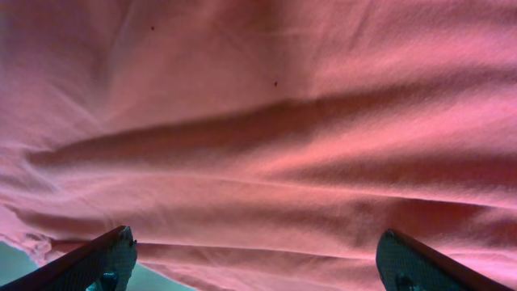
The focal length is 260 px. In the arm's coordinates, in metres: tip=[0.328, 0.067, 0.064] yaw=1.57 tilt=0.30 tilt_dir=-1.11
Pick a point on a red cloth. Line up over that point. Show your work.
Red cloth: at (266, 128)
Going straight down, the gripper lands at: (289, 139)
Error right in the image ≈ -0.014 m
Error up in the image ≈ 0.005 m
Image right, in the arm's axes = (cos(yaw), sin(yaw)) = (cos(1.57), sin(1.57)) = (0.001, 1.000)
Image up, in the arm's axes = (-sin(yaw), cos(yaw)) = (-1.000, 0.001)
Move = error right * image right + error up * image up = -0.014 * (0.001, 1.000) + 0.005 * (-1.000, 0.001) = (-0.005, -0.014) m
New position = tip + move = (0.328, 0.067) + (-0.005, -0.014) = (0.323, 0.053) m
Distance to move = sqrt((-0.005)^2 + (-0.014)^2) = 0.015 m
Already lined up (within 0.02 m)? 0.015 < 0.02, so yes
